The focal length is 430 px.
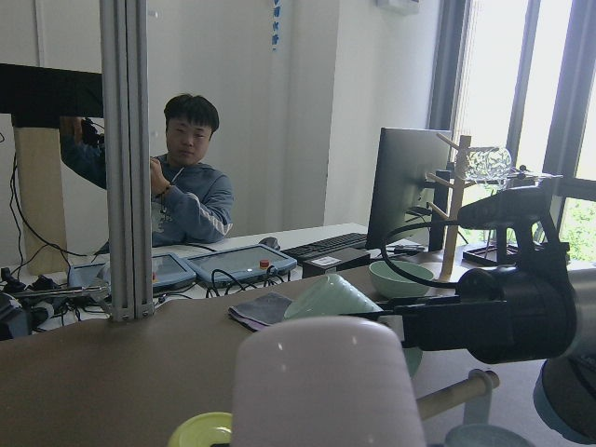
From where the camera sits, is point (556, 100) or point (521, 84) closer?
point (521, 84)

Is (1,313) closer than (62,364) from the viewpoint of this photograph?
No

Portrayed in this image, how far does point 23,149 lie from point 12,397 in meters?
0.805

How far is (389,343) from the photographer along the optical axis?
14.1 centimetres

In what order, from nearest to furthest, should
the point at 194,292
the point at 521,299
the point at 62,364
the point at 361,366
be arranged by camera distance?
the point at 361,366, the point at 521,299, the point at 62,364, the point at 194,292

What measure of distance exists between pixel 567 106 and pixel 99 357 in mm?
2689

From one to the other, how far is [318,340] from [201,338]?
602 millimetres

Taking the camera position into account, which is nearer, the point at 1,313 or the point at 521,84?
the point at 1,313

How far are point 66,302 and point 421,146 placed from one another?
99.3 cm

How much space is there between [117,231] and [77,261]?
26.81 inches

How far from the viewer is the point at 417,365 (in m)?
0.318

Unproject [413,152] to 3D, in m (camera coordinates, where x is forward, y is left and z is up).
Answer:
(1.196, -0.316, 0.204)

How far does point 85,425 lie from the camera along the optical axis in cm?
48.9

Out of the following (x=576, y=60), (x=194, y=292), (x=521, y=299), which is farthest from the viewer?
(x=576, y=60)

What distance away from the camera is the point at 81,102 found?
1158 millimetres

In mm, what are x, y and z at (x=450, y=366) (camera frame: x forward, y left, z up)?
(657, -230, -213)

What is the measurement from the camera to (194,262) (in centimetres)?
129.0

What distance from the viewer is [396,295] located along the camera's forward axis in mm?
870

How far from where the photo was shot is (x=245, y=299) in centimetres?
85.4

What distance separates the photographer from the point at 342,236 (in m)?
1.704

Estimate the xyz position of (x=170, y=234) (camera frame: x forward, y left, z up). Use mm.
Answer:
(1592, 468, -30)

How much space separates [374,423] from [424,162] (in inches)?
48.32

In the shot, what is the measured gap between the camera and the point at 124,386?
565 millimetres
